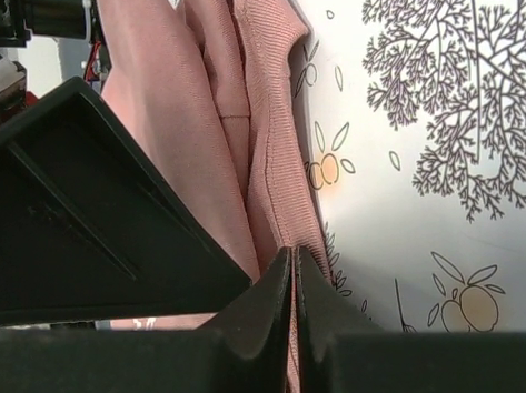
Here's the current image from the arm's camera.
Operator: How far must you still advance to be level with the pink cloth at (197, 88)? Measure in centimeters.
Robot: 6 cm.
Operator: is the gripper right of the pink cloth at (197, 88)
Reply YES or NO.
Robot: YES.
